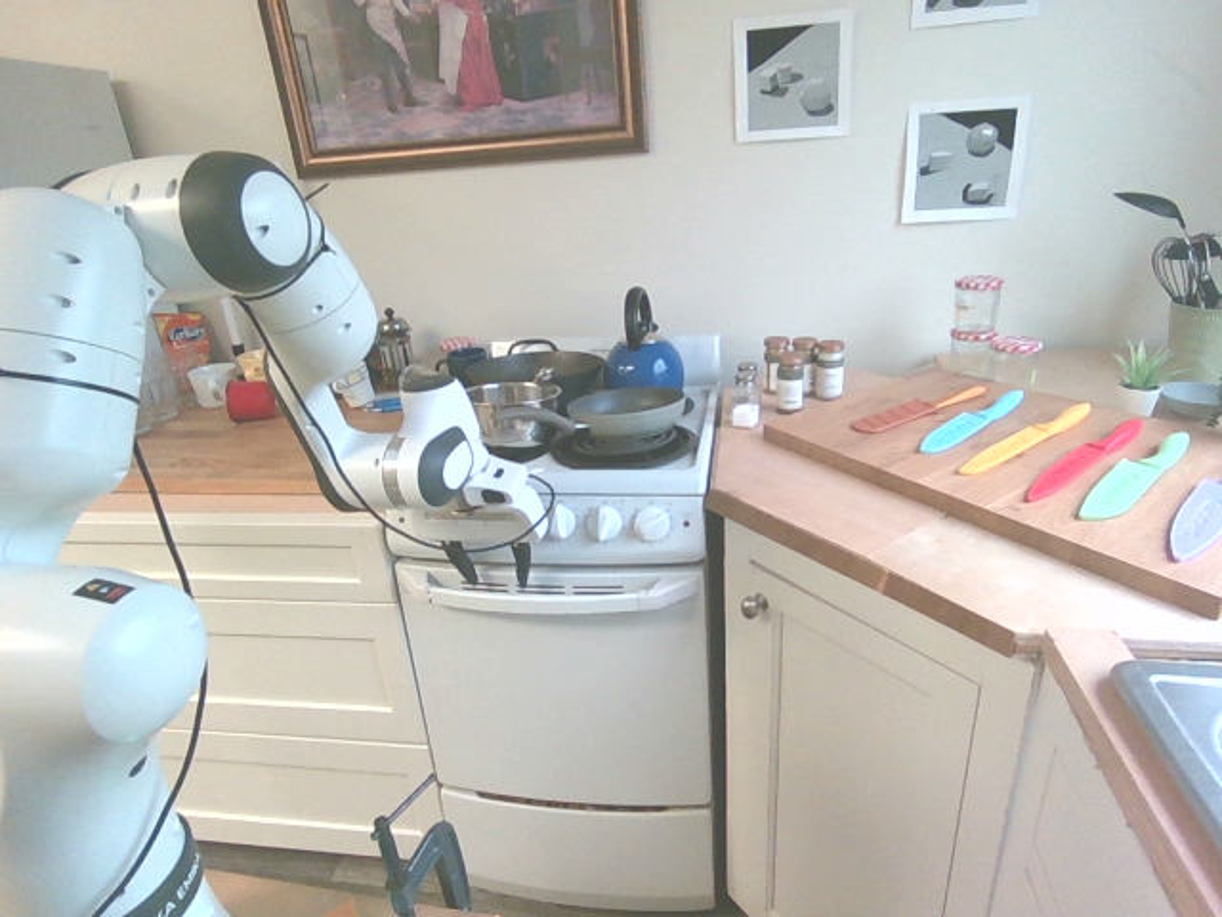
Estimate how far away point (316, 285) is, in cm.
67.3
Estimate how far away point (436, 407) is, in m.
0.905
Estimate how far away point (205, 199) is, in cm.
51.1
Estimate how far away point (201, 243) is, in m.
0.520
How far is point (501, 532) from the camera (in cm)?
104.0
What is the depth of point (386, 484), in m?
0.872
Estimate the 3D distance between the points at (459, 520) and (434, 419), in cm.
20.4
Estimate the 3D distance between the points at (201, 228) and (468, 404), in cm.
46.1
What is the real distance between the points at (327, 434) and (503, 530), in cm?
27.8
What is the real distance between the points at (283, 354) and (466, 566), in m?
0.484
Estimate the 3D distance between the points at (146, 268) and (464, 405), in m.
0.434
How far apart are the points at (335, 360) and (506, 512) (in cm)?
36.3
